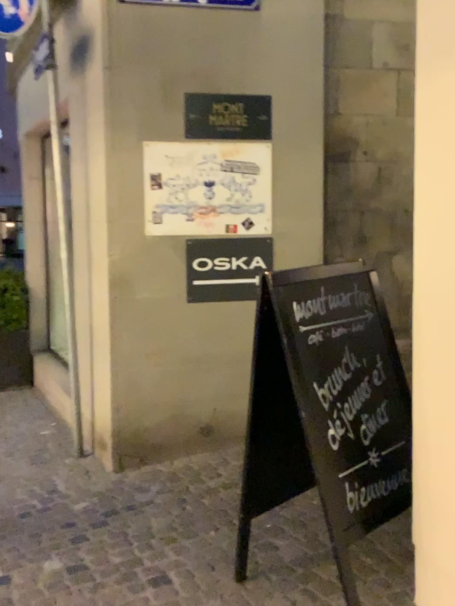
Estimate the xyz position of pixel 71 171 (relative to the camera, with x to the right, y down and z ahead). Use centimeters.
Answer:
(-101, -85, 435)

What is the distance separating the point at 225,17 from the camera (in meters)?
4.03

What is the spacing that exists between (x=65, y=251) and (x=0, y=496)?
1755 millimetres

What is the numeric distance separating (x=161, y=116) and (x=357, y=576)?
272 cm

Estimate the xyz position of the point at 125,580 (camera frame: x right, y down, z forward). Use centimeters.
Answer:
(-40, 111, 279)

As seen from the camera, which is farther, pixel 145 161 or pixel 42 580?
pixel 145 161

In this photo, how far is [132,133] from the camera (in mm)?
4011

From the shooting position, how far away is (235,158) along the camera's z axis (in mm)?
4160

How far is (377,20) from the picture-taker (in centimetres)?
434

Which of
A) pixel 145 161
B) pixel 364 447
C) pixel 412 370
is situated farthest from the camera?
pixel 145 161

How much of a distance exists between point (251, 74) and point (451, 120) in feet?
7.63

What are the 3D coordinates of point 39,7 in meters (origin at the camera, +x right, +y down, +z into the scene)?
(-1.19, -1.87, 4.19)

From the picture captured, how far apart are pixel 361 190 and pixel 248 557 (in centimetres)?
255

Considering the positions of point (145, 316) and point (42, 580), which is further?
point (145, 316)

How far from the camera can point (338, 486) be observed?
2.44 metres

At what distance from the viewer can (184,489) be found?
12.2 feet

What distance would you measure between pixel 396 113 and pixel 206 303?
5.91ft

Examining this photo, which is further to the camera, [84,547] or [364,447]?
[84,547]

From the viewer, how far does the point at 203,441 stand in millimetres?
4374

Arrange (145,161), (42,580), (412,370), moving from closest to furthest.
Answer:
(412,370)
(42,580)
(145,161)

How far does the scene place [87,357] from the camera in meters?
4.50

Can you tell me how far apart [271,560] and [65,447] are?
7.54 feet

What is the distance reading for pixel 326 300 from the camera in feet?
8.62
